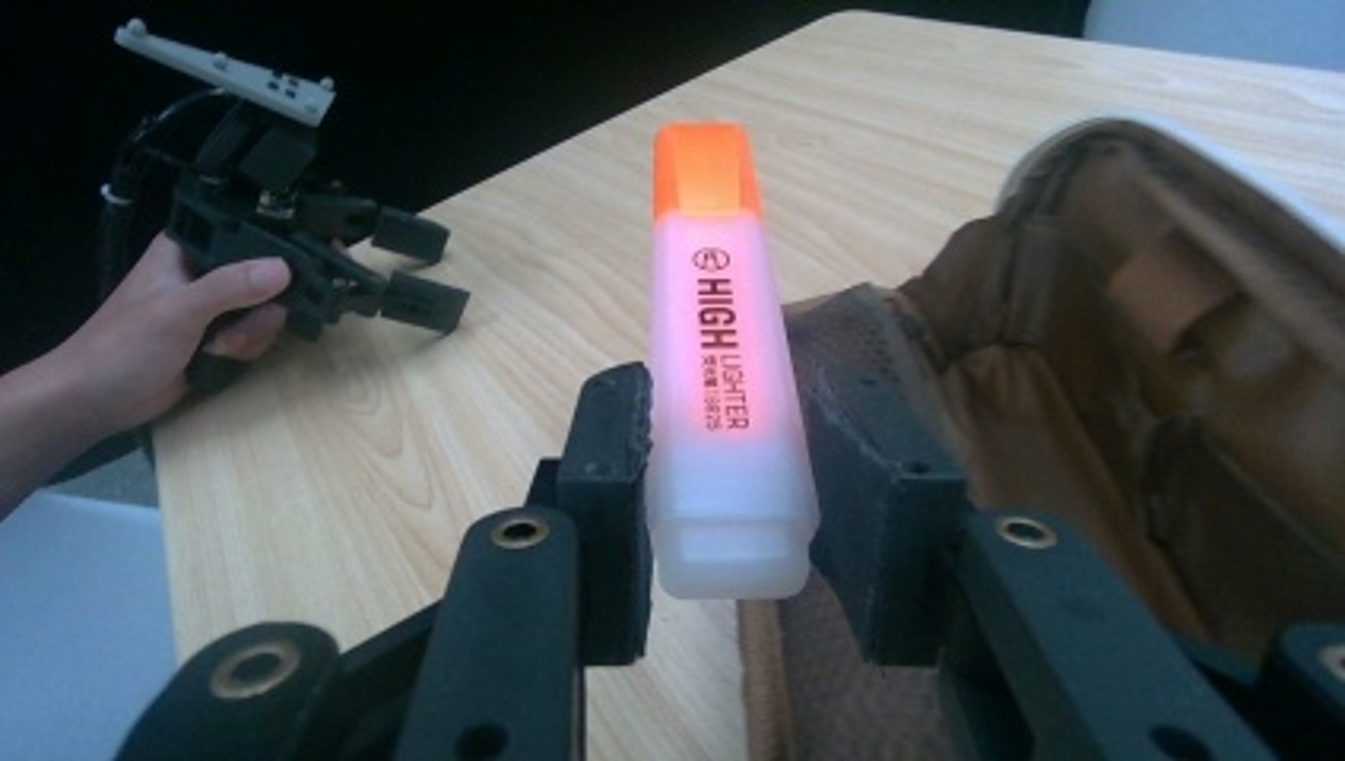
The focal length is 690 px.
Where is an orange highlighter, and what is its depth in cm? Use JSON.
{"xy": [731, 496], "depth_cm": 9.0}
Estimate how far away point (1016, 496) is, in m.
0.22
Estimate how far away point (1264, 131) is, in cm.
33.9
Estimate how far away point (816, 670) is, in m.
0.15
